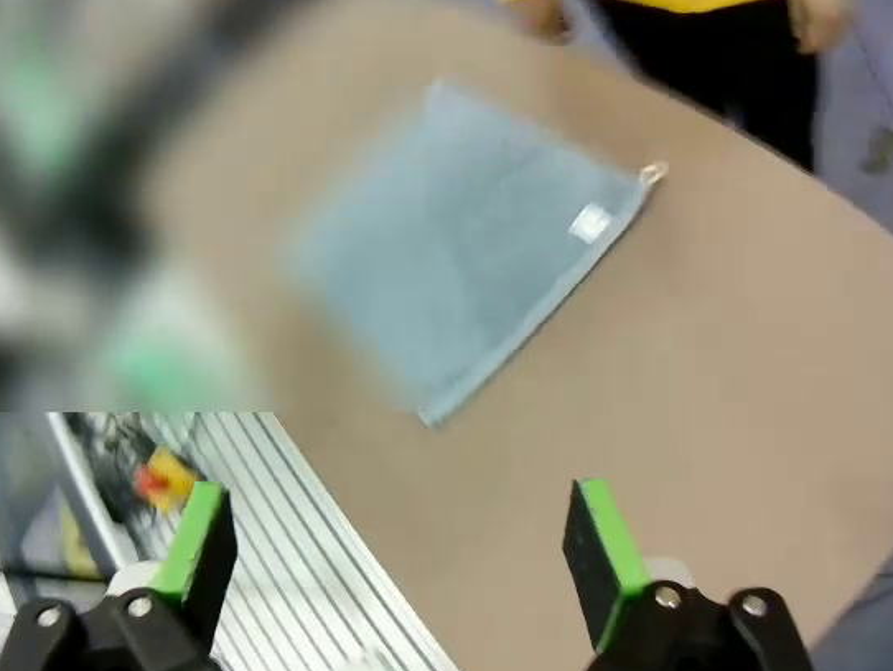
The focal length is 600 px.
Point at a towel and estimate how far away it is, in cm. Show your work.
Pixel: (470, 243)
Edge pixels: (356, 343), (552, 136)
Span in pixels = sqrt((552 - 356)^2 + (343 - 136)^2) = 285 px
Physical span ≈ 33.3 cm
Depth = focal length * physical span / span in pixels = 600 * 33.3 / 285 = 70.1 cm
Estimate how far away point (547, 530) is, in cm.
51.7
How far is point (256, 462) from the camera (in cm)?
86.3
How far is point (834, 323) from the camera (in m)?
0.444
